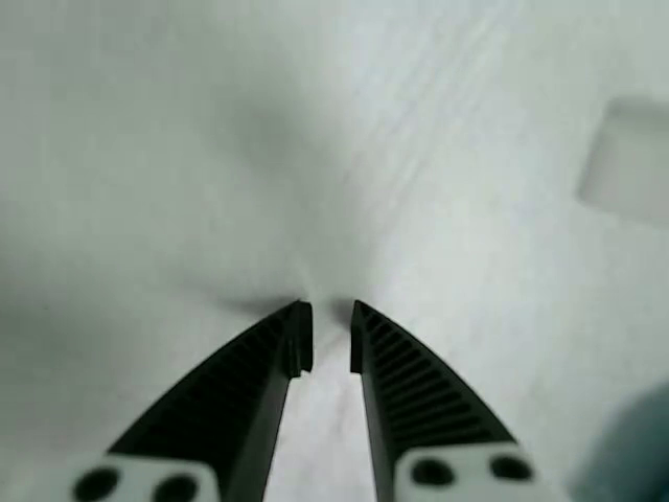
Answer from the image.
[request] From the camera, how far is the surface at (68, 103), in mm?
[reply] About 134mm
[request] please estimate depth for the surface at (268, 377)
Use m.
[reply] About 0.105m
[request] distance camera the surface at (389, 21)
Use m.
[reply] About 0.135m
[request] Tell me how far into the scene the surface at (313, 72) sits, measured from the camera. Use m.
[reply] About 0.137m
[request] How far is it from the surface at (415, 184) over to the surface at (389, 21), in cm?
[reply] About 4.8cm
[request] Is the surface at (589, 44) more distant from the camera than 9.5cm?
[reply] Yes
